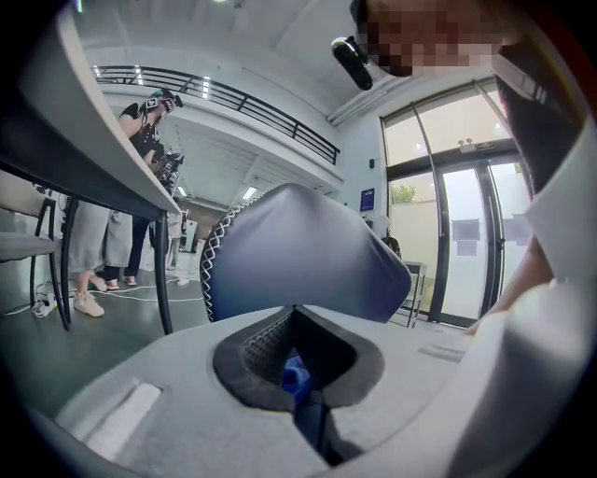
Tell me how far into the scene pixel x=325, y=121 sits, measured from the camera. In feet, please. Return JSON.
Answer: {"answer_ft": 11.7}
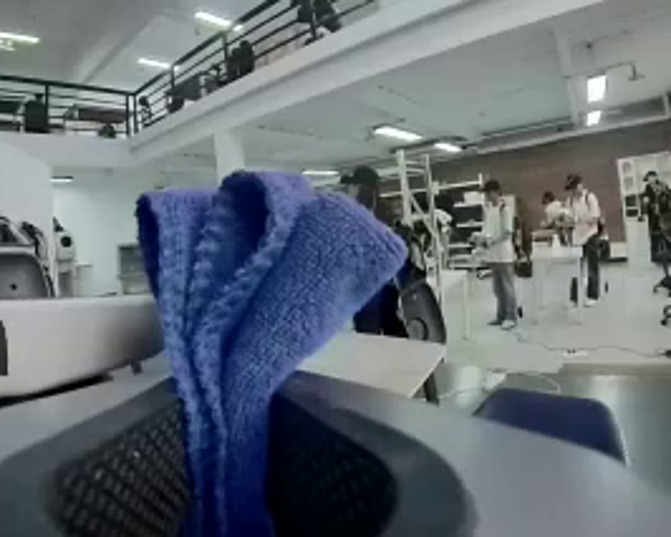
Tell me how far into the scene pixel x=455, y=44 sits, measured from the camera. In feet, please. Return JSON.
Answer: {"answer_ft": 8.4}
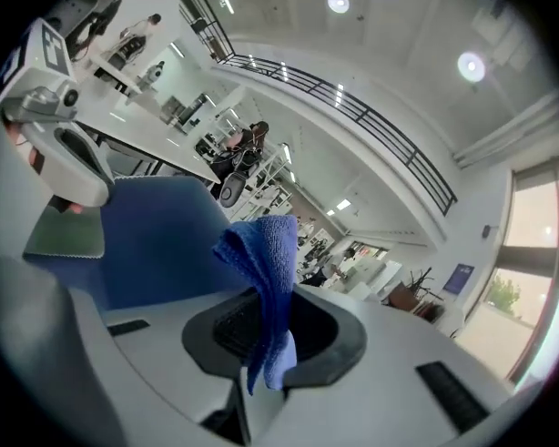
Tell me how far into the scene pixel x=374, y=168 sits, measured from the camera. In feet, please. Return JSON.
Answer: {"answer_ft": 6.3}
